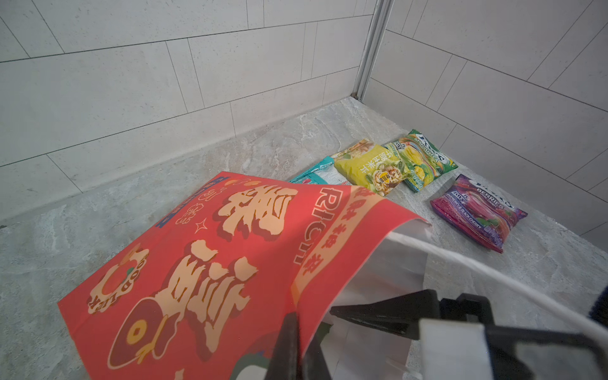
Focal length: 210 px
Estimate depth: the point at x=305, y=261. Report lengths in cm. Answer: 12.2
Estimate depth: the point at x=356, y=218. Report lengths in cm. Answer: 11.6
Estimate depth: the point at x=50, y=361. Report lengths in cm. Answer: 24.1
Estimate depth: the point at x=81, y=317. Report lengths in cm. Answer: 20.5
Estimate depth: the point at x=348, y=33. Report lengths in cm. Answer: 56.9
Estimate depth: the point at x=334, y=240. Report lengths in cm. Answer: 11.4
